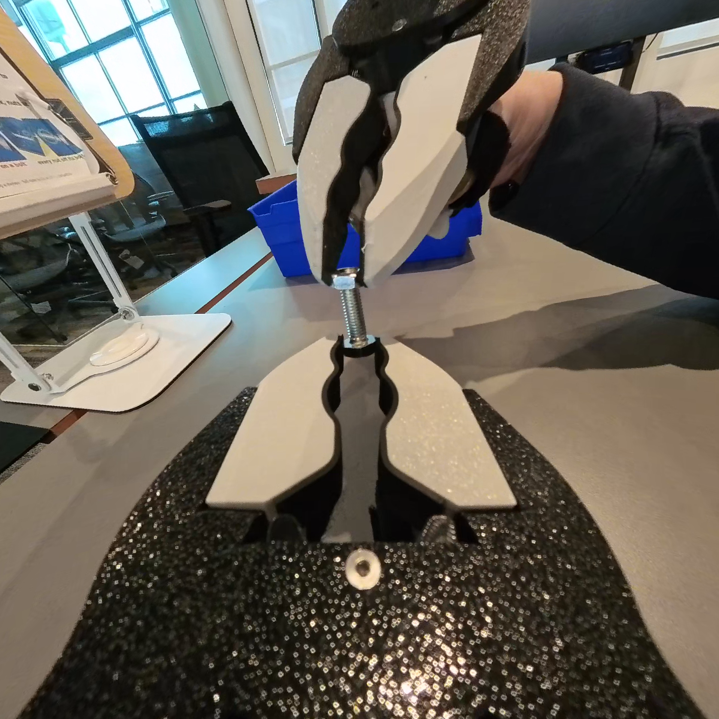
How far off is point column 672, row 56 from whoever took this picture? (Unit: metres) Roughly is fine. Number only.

2.50

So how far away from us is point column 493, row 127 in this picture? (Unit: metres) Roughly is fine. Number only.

0.12

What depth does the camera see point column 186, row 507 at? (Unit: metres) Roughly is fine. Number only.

0.06

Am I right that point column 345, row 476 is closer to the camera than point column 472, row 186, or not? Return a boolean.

false

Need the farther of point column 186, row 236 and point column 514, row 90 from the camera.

point column 186, row 236

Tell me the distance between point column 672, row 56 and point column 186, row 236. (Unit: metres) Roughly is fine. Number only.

4.61

